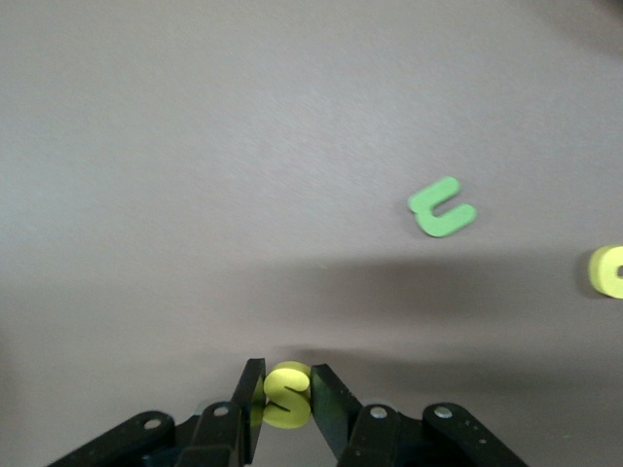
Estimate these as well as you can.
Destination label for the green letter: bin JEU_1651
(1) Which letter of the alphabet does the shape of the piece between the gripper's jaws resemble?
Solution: S
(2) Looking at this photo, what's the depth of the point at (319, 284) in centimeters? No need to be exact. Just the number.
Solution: 19
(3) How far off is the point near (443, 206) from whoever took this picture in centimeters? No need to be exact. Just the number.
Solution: 18
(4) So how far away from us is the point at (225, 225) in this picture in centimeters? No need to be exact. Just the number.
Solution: 19
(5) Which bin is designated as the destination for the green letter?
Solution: The green letter is to be placed in bin JEU_1651.
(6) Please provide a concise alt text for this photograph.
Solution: A black gripper holds a yellow letter above a grey surface on which other colourful letters lie.
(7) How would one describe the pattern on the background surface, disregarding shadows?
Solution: Plain, with no printed pattern
